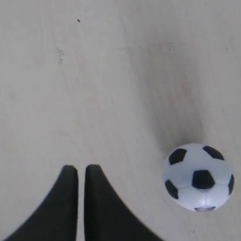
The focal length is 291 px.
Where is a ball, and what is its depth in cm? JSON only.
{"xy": [198, 177], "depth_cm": 14.0}
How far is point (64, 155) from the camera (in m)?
0.184
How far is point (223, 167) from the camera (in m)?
0.141
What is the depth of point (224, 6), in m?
0.166
